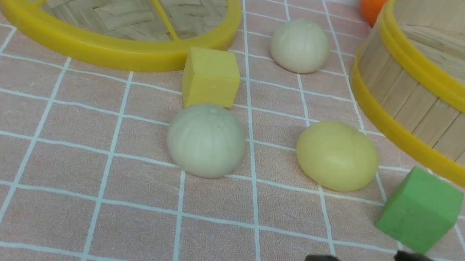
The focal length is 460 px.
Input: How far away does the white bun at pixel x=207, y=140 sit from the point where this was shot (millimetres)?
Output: 292 millimetres
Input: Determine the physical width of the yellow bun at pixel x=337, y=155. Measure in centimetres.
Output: 5.8 centimetres
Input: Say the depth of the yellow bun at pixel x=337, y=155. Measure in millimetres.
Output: 313 millimetres
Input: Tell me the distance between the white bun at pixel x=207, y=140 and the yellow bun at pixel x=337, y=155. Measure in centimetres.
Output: 9.1 centimetres
